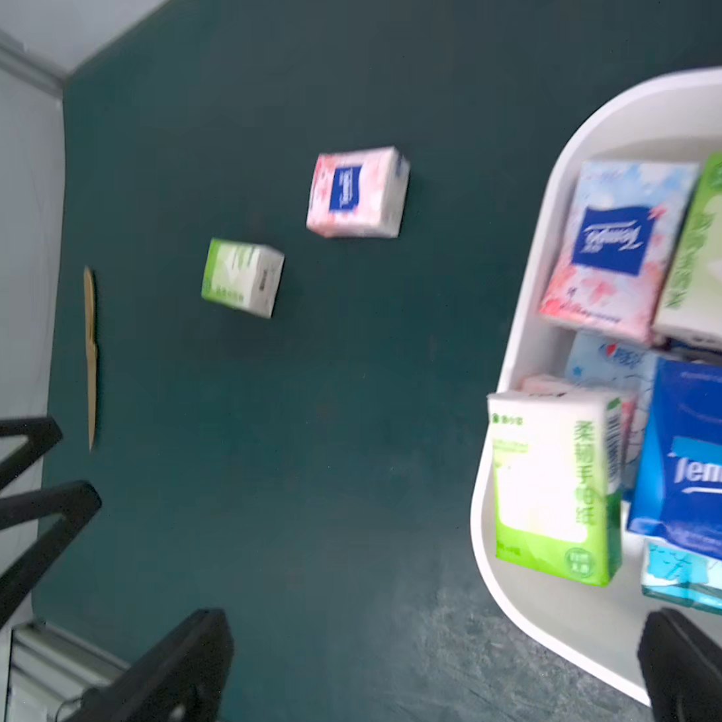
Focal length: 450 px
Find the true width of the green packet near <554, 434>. Around 2.0 inches.
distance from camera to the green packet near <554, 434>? Around 7.3 inches.
